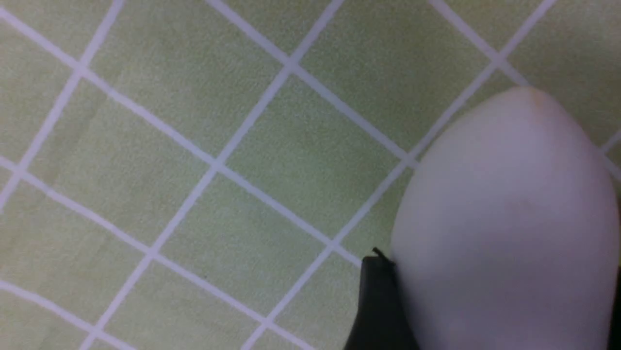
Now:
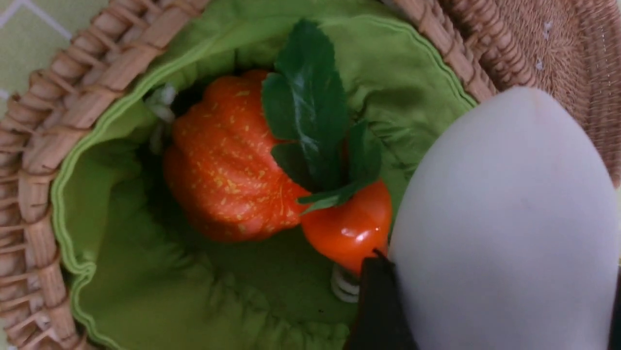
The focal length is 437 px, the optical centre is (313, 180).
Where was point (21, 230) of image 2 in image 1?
out of view
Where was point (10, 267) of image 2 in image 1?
out of view
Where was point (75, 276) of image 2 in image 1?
out of view
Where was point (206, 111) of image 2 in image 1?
out of view
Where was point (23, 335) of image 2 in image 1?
out of view
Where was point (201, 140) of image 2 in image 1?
out of view
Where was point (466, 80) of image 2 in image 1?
out of view
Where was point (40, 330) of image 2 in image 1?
out of view
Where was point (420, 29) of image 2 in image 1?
out of view
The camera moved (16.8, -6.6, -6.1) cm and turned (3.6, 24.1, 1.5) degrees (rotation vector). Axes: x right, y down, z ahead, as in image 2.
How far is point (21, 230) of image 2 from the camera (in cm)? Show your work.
Match in image 1: out of view, so can't triangulate
Estimated depth: about 11.1 cm
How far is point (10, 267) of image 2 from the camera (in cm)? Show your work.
Match in image 1: out of view, so can't triangulate
Estimated depth: about 11.2 cm
